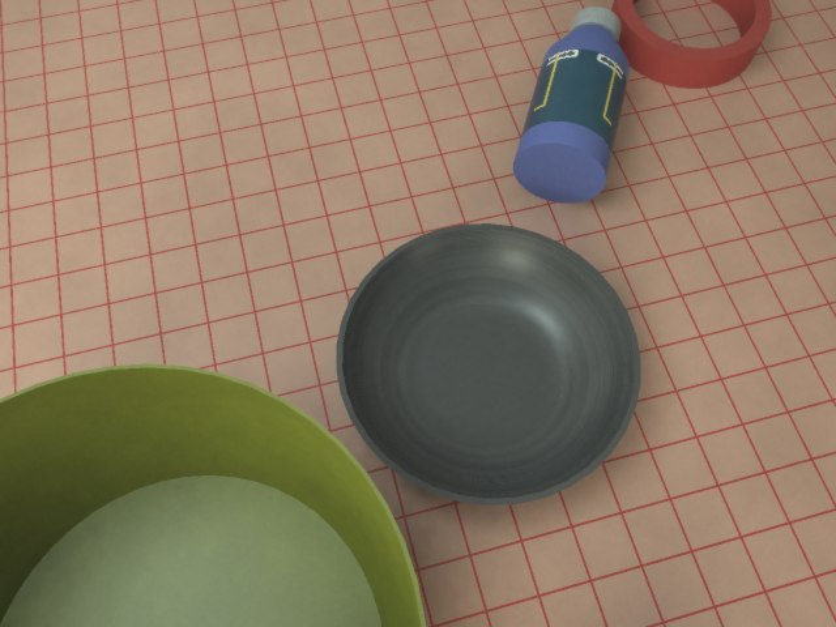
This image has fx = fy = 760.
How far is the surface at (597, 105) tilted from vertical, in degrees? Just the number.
65

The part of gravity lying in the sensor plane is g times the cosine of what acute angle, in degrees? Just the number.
64

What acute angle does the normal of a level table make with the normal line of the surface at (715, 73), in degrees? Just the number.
90

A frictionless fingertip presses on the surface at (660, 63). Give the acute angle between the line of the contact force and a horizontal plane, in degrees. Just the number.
0

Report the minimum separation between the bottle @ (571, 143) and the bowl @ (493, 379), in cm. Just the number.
4

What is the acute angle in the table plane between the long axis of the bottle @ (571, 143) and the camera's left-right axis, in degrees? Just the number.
74

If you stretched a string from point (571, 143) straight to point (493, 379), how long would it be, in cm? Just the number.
13

